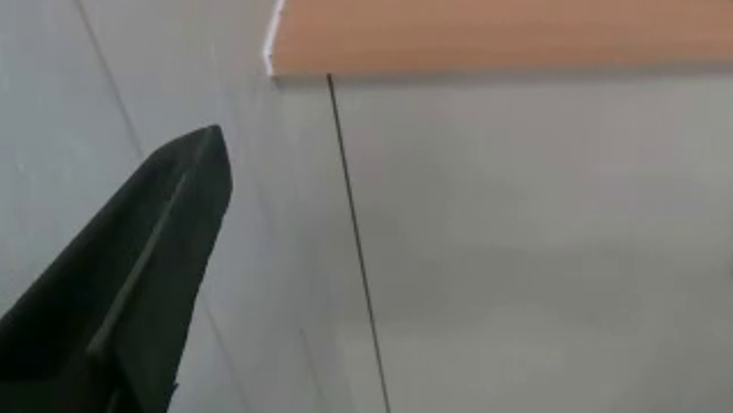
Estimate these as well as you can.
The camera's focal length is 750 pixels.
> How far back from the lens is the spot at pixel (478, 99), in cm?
around 47.0 cm
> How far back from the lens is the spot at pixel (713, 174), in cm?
around 50.4 cm
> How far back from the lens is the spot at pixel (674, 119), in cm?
around 47.2 cm
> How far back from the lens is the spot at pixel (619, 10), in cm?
around 45.7 cm
